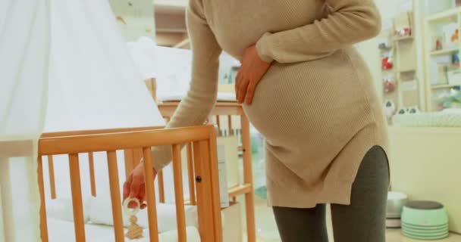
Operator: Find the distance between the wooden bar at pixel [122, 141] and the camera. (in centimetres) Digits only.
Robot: 144.4
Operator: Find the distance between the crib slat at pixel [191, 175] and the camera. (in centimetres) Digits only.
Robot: 196.9
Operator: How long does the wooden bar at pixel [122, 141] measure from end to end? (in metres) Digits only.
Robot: 0.402
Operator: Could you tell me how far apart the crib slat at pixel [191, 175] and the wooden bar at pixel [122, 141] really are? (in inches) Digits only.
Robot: 21.8
